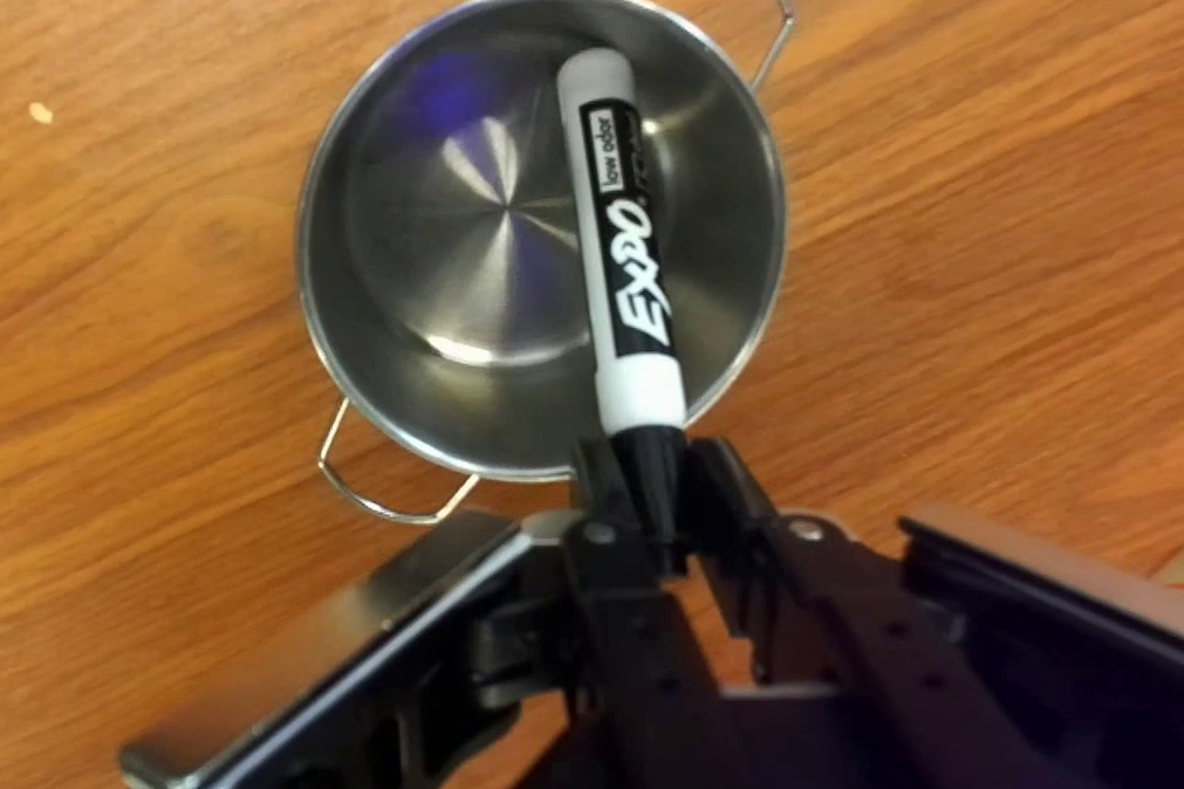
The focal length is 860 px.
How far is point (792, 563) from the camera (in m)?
0.117
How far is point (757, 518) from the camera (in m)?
0.134
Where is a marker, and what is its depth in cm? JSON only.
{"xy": [641, 392], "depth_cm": 16.6}
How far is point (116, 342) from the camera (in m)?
0.228
